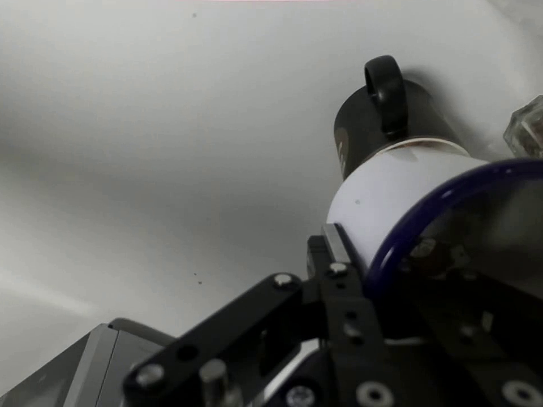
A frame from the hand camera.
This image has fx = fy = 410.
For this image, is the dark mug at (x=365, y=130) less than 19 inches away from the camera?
yes
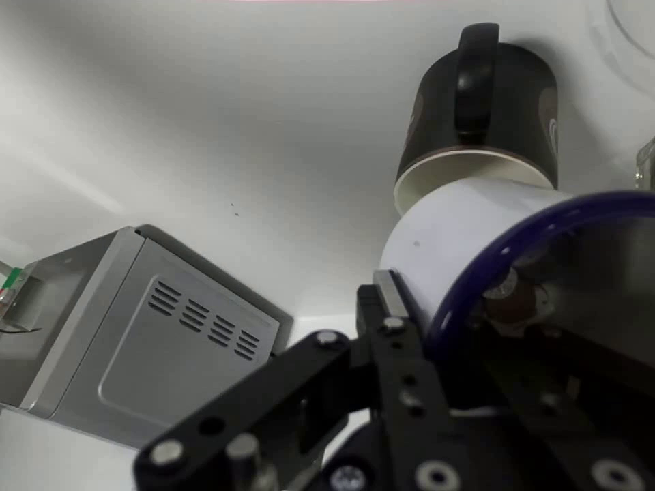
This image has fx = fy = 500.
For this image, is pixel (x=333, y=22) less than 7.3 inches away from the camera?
no
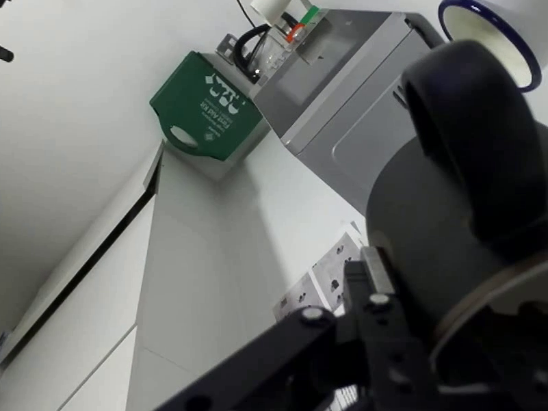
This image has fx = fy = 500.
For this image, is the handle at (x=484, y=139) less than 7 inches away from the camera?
yes
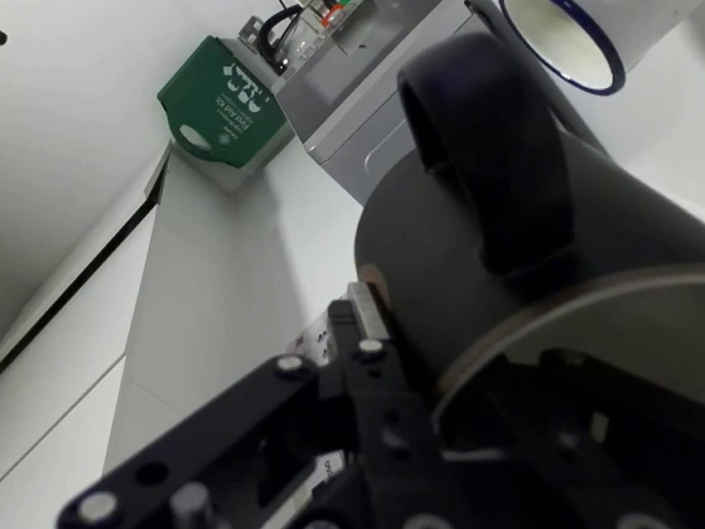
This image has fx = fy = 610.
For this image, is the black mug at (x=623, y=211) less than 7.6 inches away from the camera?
yes
